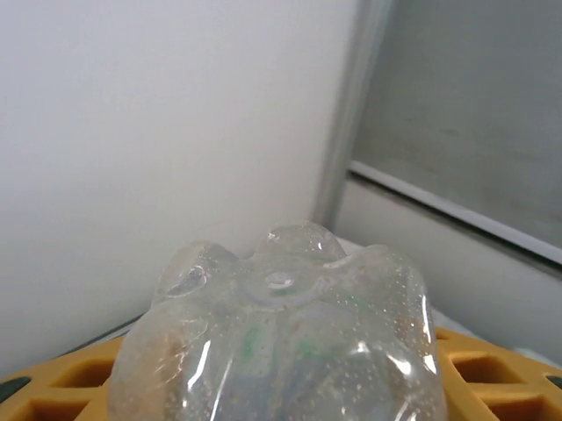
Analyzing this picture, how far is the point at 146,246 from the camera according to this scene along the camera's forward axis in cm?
64.0

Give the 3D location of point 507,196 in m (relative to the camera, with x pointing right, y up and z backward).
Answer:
(0.494, 0.031, -0.734)

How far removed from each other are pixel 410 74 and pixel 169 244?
0.660 metres

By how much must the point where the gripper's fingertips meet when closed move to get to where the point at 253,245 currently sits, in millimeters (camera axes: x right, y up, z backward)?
(-63, -54, -796)

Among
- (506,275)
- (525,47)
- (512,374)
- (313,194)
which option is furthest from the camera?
(313,194)

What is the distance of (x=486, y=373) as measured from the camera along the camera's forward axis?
7.2 centimetres

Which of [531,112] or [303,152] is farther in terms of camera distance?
[303,152]

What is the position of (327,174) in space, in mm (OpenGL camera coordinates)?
(143, 101, -979)

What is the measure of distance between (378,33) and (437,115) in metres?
0.231

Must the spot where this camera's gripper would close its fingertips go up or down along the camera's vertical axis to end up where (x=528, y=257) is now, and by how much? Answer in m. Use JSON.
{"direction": "down", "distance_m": 0.068}

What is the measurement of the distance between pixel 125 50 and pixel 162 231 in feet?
1.046

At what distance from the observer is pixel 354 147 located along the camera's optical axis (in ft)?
3.148

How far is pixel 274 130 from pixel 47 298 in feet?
1.716

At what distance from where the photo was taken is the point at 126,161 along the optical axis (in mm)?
539

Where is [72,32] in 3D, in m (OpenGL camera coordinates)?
(-0.249, 0.216, -0.416)

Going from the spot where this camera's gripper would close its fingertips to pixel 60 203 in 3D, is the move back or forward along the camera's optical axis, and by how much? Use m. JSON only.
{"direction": "forward", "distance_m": 0.399}

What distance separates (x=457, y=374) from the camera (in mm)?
62

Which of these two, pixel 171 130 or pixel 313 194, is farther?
pixel 313 194

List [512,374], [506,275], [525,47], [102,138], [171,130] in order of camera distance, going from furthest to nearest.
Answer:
[506,275]
[525,47]
[171,130]
[102,138]
[512,374]

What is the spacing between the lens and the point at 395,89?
83.4 centimetres

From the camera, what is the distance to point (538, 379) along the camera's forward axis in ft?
0.201

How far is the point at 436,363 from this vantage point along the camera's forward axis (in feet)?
0.226

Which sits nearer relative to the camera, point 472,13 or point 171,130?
point 171,130

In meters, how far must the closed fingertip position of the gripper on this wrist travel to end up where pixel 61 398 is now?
0.052

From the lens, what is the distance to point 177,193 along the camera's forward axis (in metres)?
0.640

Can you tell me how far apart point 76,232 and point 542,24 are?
0.875 meters

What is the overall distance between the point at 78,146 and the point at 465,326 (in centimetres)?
95.7
